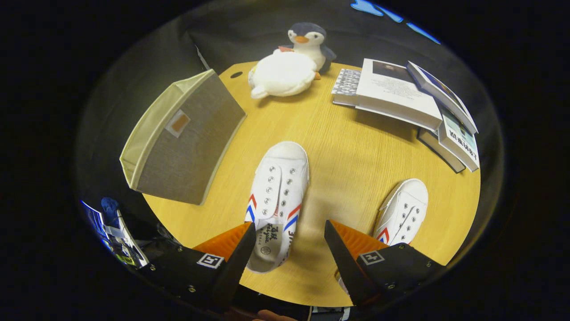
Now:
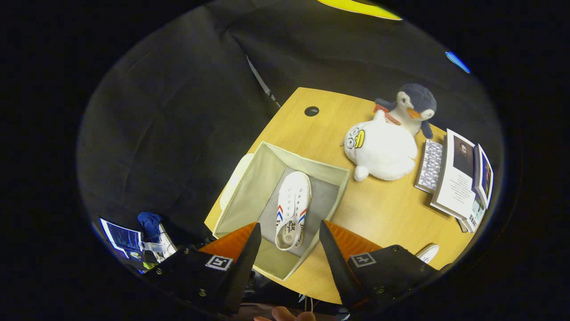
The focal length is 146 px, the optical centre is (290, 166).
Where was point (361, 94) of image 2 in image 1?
hidden
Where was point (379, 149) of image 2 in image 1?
[269, 67]
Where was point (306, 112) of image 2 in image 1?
[232, 76]
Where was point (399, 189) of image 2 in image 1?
[312, 108]
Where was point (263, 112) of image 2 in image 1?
hidden
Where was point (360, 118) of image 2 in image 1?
hidden
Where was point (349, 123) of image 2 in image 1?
hidden
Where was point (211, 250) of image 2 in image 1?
on the gripper
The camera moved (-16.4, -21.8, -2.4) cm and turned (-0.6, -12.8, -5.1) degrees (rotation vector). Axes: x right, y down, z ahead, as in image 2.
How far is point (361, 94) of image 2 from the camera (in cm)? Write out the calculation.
Same point in image 1: hidden, so can't triangulate
Depth ≈ 47.7 cm
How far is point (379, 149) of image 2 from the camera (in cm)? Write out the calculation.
Same point in image 1: (269, 67)
Lens distortion: too large to triangulate
Depth ≈ 28.0 cm
